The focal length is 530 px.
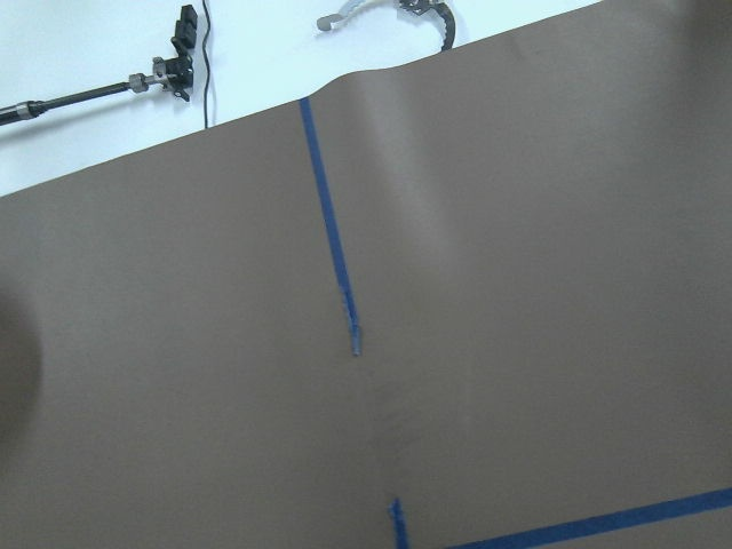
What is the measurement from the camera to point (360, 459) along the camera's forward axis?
0.384 meters

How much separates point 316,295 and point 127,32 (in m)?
0.554

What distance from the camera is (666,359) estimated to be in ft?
1.184

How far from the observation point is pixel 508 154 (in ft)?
1.440

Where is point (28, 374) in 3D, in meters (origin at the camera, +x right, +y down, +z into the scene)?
(-0.300, 0.086, 0.471)

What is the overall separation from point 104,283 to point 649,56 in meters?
0.512

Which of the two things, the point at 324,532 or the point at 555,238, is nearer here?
the point at 324,532

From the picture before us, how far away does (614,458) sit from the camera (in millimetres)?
348

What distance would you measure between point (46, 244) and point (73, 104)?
0.961 feet

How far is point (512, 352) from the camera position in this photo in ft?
1.261

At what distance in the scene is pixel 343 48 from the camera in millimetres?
648

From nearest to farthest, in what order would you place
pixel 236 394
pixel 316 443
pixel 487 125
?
pixel 316 443 → pixel 236 394 → pixel 487 125

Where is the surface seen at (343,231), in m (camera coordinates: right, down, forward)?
(-0.019, -0.039, 0.450)

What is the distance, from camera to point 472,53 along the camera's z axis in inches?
18.95

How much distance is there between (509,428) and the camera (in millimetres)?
368

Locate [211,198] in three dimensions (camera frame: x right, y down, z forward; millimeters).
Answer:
(-144, -73, 492)

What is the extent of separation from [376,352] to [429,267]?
0.261ft

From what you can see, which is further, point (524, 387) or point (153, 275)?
point (153, 275)

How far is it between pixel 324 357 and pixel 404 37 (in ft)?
1.375

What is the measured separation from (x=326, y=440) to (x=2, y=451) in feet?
0.941

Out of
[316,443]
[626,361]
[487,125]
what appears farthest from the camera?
[487,125]

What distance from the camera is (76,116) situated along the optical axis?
0.705 meters
